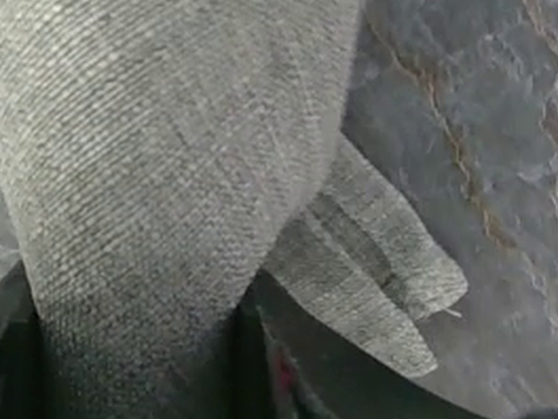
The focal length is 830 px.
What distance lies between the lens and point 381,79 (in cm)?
14.8

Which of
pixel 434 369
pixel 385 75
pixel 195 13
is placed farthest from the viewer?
pixel 434 369

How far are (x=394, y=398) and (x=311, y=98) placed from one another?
0.045 m

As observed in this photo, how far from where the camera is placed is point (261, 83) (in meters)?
0.108

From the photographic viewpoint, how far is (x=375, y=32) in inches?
5.70

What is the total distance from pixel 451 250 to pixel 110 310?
7.7 centimetres

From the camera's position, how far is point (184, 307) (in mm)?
112

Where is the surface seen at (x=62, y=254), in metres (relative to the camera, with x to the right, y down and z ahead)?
(-0.028, 0.006, 0.106)

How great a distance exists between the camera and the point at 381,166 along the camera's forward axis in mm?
154

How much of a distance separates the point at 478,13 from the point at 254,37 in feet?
0.185

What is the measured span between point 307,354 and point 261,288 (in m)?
0.026

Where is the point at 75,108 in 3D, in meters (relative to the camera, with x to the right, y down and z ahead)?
(-0.025, -0.012, 0.100)

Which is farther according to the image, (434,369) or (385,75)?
(434,369)

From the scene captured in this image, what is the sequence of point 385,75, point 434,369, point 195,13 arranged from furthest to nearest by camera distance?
1. point 434,369
2. point 385,75
3. point 195,13

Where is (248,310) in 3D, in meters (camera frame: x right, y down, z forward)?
(-0.004, 0.013, 0.114)

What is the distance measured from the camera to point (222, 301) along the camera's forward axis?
0.116 m

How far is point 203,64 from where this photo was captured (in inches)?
4.05

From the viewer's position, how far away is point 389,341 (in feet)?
0.535

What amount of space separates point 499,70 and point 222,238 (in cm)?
6.6

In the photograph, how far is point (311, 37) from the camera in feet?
0.362

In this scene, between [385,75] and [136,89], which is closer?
[136,89]
